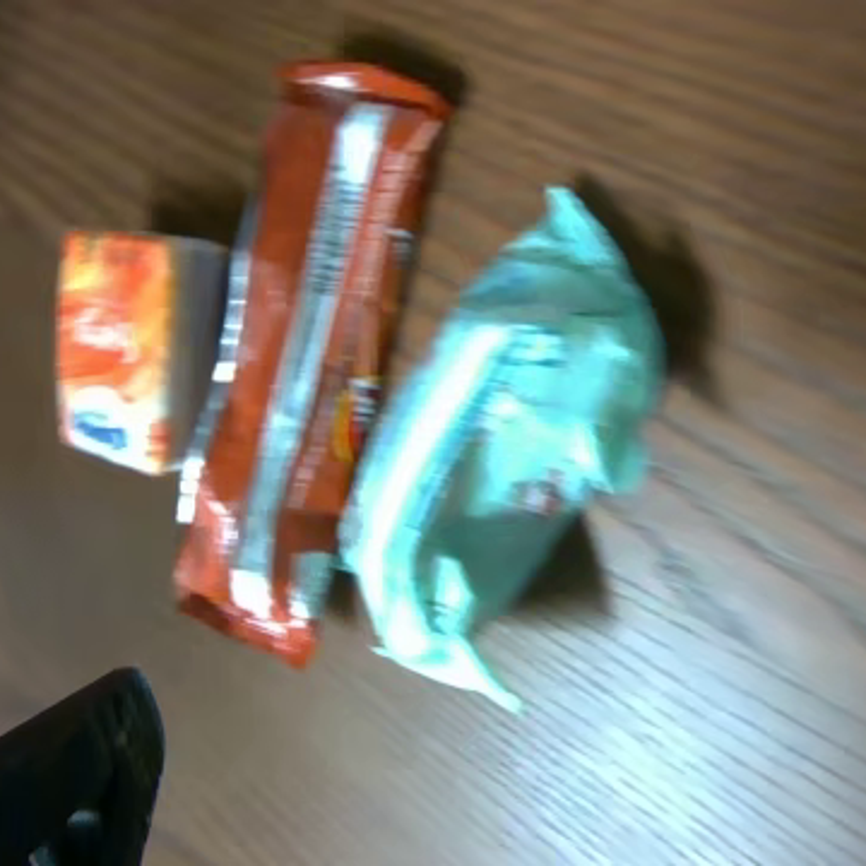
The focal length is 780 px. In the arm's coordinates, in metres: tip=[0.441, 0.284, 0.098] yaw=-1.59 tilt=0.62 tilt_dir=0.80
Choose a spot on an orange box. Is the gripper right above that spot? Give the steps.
Orange box: at (138, 292)
Going straight down, the gripper lands at: (732, 569)
Gap right in the picture ≈ -0.171 m
Gap up in the picture ≈ 0.073 m
Picture right, in the arm's axes = (cos(yaw), sin(yaw)) = (cos(-1.59), sin(-1.59)) = (-0.019, -1.000)
Picture up, in the arm's axes = (-sin(yaw), cos(yaw)) = (1.000, -0.019)
Move = gap right · picture right + gap up · picture up = -0.171 · (-0.019, -1.000) + 0.073 · (1.000, -0.019) = (0.076, 0.170) m
Target = tip + move = (0.441, 0.284) + (0.076, 0.170) = (0.517, 0.454) m
Length of the move = √(0.076² + 0.170²) = 0.186 m
Lined up (within 0.02 m)? 0.186 ≥ 0.02, so no
